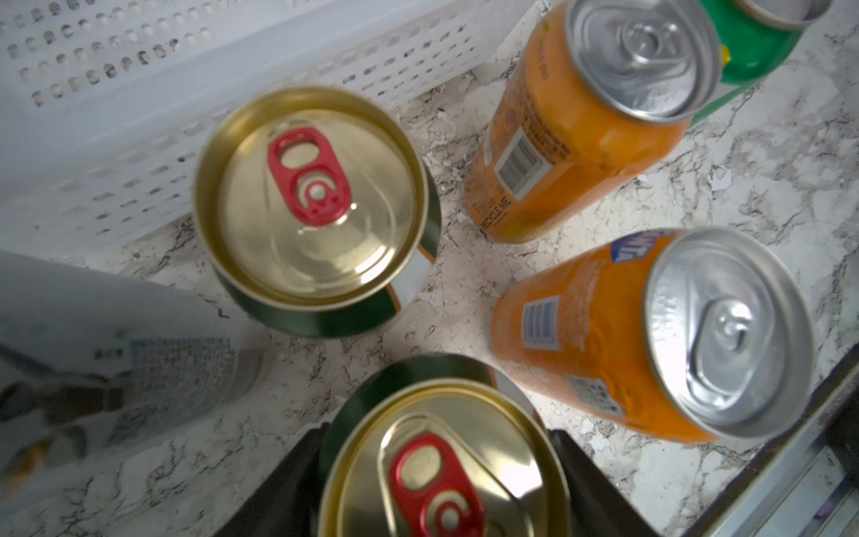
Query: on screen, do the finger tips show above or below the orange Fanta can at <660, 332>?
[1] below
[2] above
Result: 1
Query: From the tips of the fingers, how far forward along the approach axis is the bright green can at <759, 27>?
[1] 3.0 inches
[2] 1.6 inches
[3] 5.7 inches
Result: 1
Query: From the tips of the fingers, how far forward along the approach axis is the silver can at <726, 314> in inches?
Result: 0.3 inches.
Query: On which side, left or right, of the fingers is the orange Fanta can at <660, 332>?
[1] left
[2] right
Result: 2
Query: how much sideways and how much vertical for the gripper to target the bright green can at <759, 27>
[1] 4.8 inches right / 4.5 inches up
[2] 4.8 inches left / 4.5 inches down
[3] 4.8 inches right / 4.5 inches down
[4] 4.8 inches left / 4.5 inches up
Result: 1
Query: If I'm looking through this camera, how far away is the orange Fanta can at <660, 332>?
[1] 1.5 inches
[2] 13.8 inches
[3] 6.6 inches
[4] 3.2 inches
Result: 4
